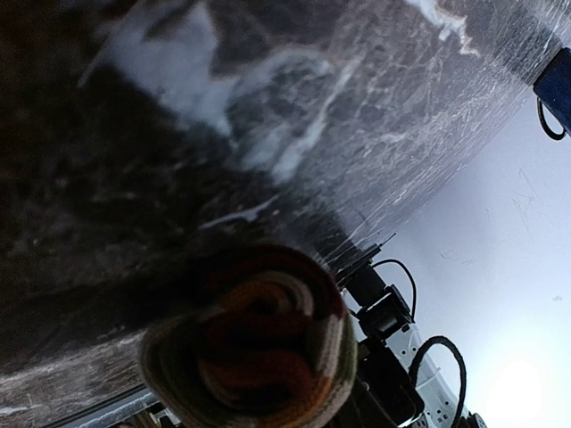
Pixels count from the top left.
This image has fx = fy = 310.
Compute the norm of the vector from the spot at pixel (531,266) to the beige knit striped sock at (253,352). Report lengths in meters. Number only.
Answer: 0.751
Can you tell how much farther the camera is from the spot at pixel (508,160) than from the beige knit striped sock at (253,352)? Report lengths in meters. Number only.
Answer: 0.477
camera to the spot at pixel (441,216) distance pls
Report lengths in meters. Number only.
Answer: 0.641
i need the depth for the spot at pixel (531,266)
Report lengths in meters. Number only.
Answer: 0.523
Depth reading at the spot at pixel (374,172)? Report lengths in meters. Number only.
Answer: 0.096
